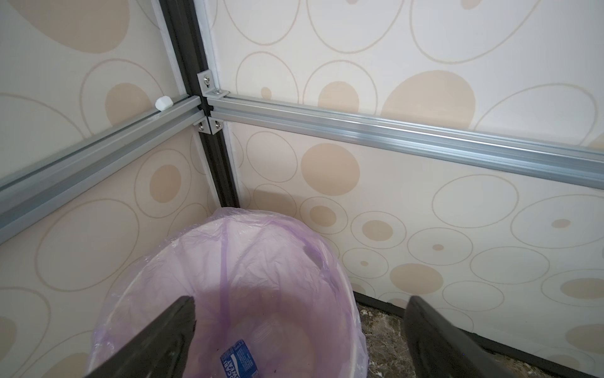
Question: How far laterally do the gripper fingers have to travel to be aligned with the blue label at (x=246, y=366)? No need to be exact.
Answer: Left 3 inches.

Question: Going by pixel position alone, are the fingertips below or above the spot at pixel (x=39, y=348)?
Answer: Above.

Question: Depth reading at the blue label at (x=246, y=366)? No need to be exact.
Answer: 13 inches.

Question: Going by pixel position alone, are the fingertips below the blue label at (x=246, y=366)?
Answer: No.

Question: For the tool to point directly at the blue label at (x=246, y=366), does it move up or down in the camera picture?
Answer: Down.

